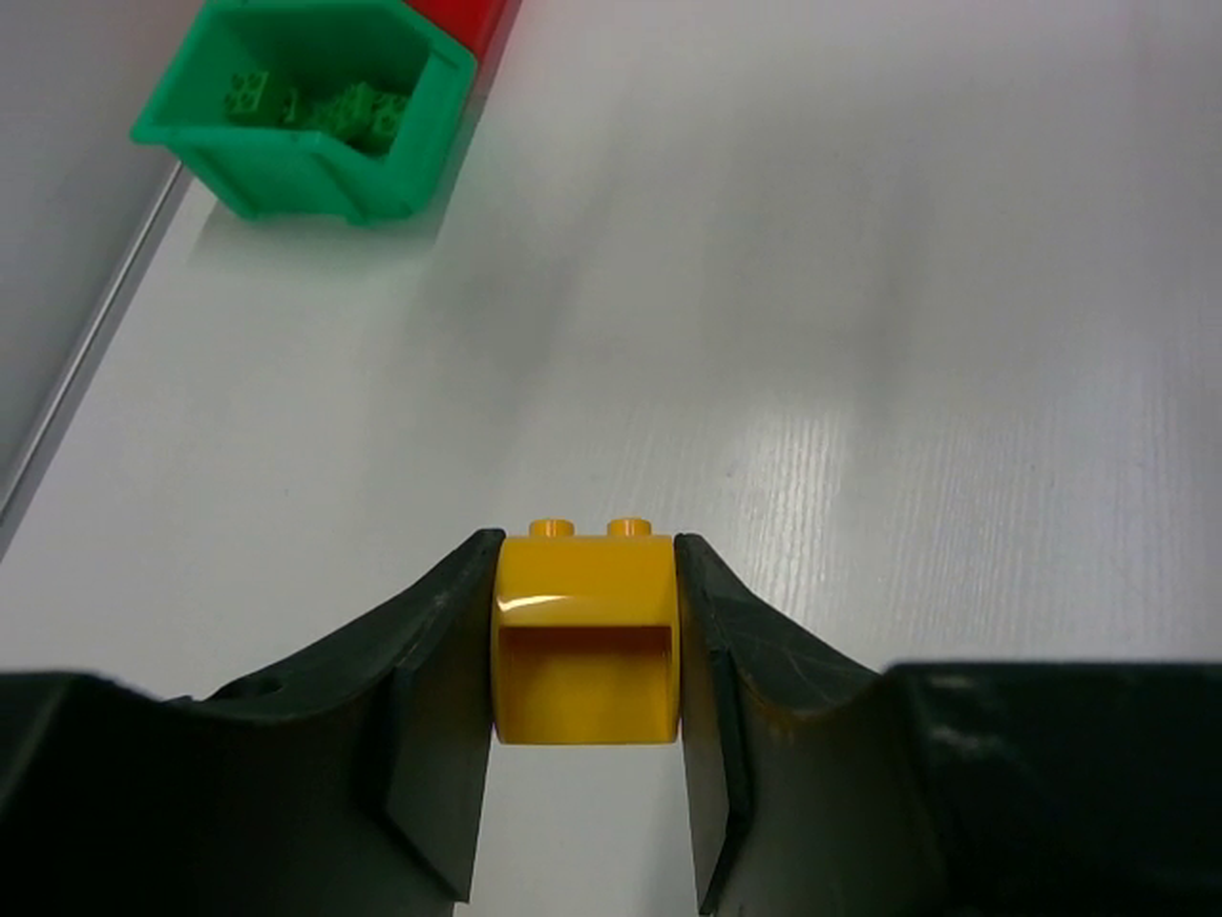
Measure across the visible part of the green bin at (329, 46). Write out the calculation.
Physical size ≈ 19.1 cm
Edges: (149, 99), (460, 116)
Size in the image = √((460 − 149)² + (116 − 99)²) = 311 px
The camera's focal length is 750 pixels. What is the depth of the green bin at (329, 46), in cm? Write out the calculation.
Depth = focal length × physical size ÷ size in the image = 750 × 19.1 ÷ 311 = 46.1 cm
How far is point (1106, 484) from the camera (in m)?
0.326
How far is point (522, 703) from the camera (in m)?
0.131
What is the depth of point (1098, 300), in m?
0.356
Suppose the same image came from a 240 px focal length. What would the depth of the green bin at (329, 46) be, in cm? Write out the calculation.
Depth = focal length × physical size ÷ size in the image = 240 × 19.1 ÷ 311 = 14.7 cm
